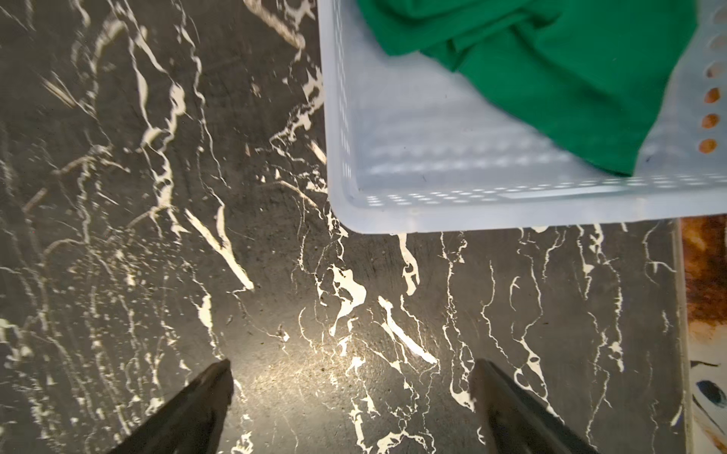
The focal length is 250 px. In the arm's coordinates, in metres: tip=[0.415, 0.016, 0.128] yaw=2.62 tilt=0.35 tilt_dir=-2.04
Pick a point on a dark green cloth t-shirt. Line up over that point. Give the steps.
Dark green cloth t-shirt: at (571, 63)
Spot straight below the gripper: (357, 278)
Error right in the image ~ 0.148 m
Error up in the image ~ 0.148 m
Image right, in the arm's axes = (cos(yaw), sin(yaw)) = (cos(2.62), sin(2.62)) = (-0.867, 0.498)
Image up, in the arm's axes = (-sin(yaw), cos(yaw)) = (-0.498, -0.867)
Move = error right * image right + error up * image up = 0.148 * (-0.867, 0.498) + 0.148 * (-0.498, -0.867) = (-0.202, -0.055) m
Goal = tip + move = (0.415, 0.016) + (-0.202, -0.055) = (0.213, -0.039) m
Distance to move = sqrt((-0.202)**2 + (-0.055)**2) = 0.209 m
Lined up already (within 0.02 m)? 0.209 >= 0.02, so no
